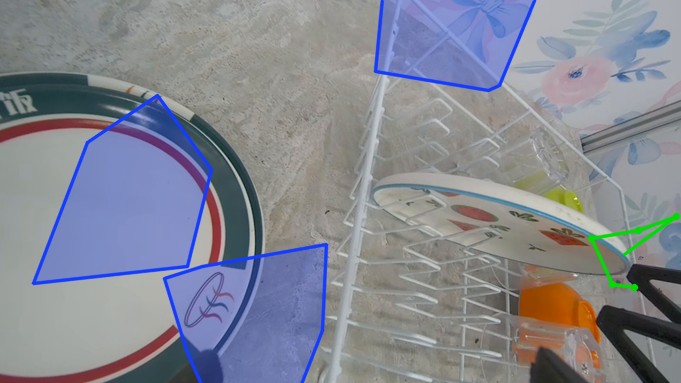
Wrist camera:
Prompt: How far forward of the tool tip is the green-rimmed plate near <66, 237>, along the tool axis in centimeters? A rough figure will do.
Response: 10 cm.

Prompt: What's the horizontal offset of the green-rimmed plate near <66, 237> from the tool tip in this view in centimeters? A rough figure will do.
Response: Left 18 cm.

